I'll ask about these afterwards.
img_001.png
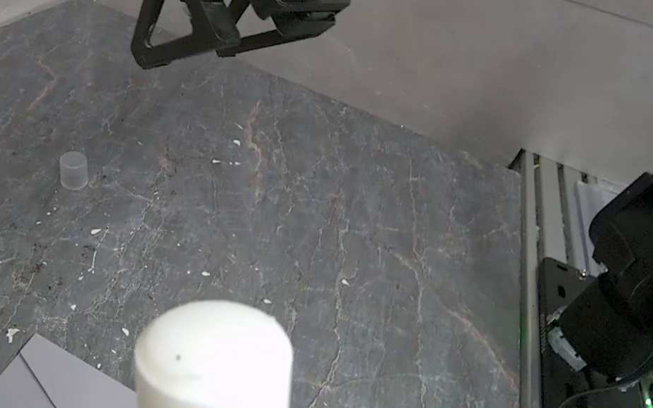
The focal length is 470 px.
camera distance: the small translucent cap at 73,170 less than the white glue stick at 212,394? no
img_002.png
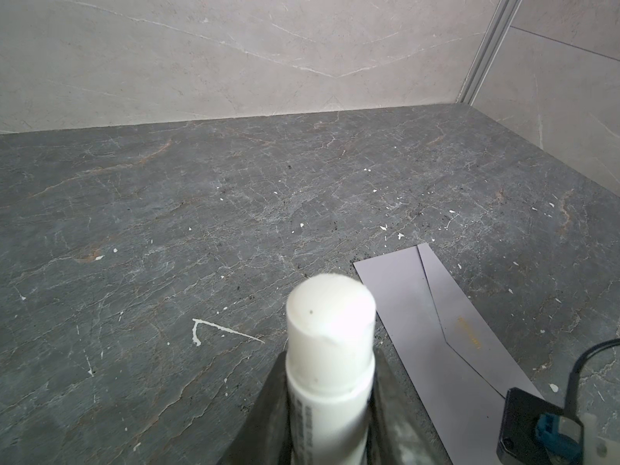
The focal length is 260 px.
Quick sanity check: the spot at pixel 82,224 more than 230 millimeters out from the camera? yes
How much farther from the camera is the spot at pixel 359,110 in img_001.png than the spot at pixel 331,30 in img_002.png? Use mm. 185 millimeters
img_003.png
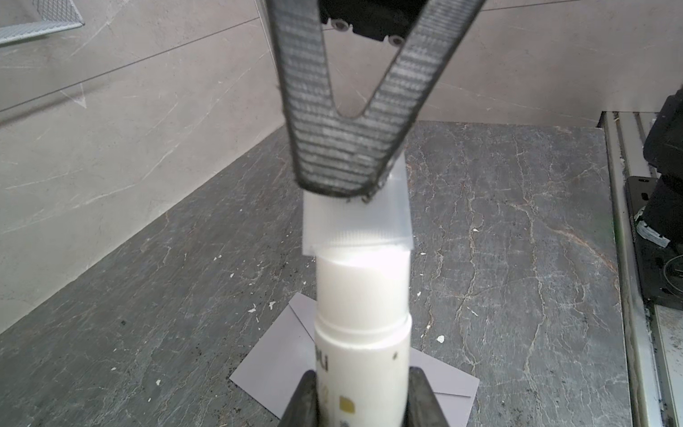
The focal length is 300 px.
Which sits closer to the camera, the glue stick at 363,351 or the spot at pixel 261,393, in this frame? the glue stick at 363,351
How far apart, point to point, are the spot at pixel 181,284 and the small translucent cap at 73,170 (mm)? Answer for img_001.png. about 147 millimeters
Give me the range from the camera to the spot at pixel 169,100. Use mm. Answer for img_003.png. about 623 millimeters
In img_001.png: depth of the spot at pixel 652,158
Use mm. about 691 millimeters
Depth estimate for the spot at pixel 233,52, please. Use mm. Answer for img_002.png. about 465 millimeters
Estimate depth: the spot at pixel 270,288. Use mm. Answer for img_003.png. about 397 millimeters
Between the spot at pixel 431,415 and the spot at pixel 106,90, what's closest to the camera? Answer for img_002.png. the spot at pixel 431,415
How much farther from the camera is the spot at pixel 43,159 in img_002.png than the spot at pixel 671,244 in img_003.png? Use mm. 96 millimeters
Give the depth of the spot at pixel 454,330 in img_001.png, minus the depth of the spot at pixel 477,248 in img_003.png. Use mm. 77 millimeters
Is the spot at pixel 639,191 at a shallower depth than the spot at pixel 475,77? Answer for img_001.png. yes
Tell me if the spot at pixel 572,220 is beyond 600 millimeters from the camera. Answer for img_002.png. no
